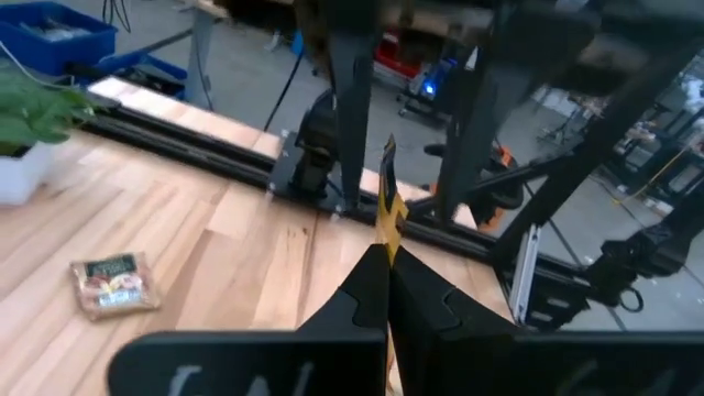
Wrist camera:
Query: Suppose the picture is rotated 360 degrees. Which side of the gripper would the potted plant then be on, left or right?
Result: left
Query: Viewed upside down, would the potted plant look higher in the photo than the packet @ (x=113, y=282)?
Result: no
